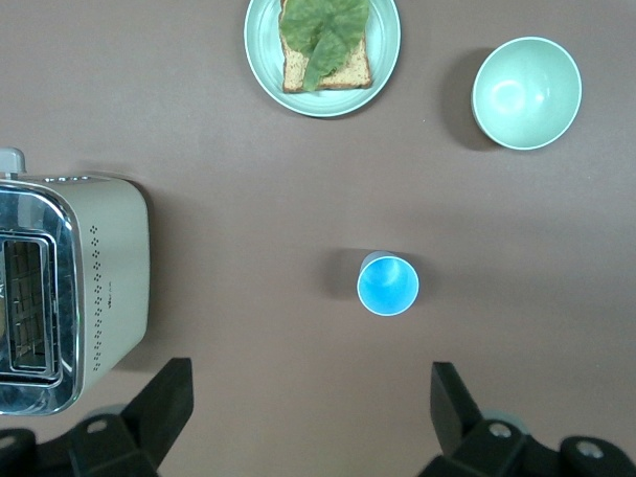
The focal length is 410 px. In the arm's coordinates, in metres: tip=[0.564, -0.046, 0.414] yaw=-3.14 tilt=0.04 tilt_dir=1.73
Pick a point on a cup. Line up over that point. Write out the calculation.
Cup: pixel (387, 278)
Spot straight below the gripper: (329, 236)
Gap right in the picture ≈ 0.083 m
Gap up in the picture ≈ -0.062 m
Picture right, in the arm's axes = (cos(yaw), sin(yaw)) = (cos(-3.14), sin(-3.14)) = (-1.000, -0.002)
Picture up, in the arm's axes = (-sin(yaw), cos(yaw)) = (0.002, -1.000)
Move = gap right × picture right + gap up × picture up = 0.083 × (-1.000, -0.002) + (-0.062) × (0.002, -1.000) = (-0.083, 0.062) m
New position = tip + move = (0.564, -0.046) + (-0.083, 0.062) = (0.481, 0.016) m
Length of the move = √((-0.083)² + 0.062²) = 0.104 m
Lined up before the move (within 0.02 m)? 0.104 ≥ 0.02, so no
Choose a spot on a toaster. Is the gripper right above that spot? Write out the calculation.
Toaster: pixel (73, 230)
Spot straight below the gripper: (329, 236)
Gap right in the picture ≈ -0.250 m
Gap up in the picture ≈ 0.037 m
Picture right, in the arm's axes = (cos(yaw), sin(yaw)) = (cos(-3.14), sin(-3.14)) = (-1.000, -0.002)
Picture up, in the arm's axes = (-sin(yaw), cos(yaw)) = (0.002, -1.000)
Move = gap right × picture right + gap up × picture up = -0.250 × (-1.000, -0.002) + 0.037 × (0.002, -1.000) = (0.250, -0.036) m
New position = tip + move = (0.564, -0.046) + (0.250, -0.036) = (0.814, -0.082) m
Length of the move = √(0.250² + (-0.036)²) = 0.253 m
Lined up (within 0.02 m)? 0.253 ≥ 0.02, so no
